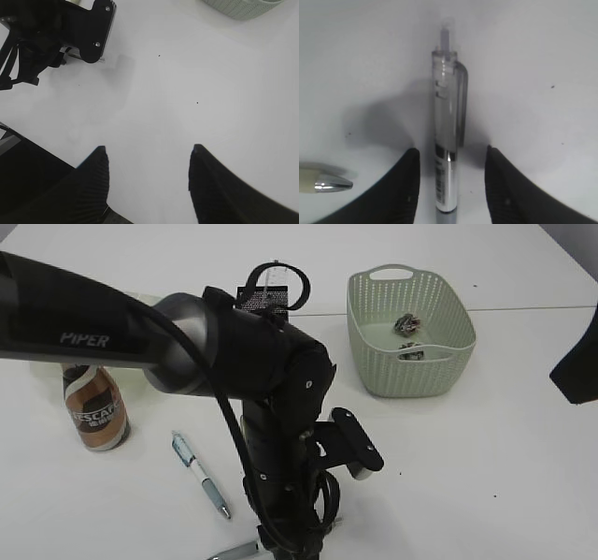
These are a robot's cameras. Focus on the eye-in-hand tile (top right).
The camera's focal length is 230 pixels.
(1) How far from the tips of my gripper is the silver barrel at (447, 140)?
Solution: 20 mm
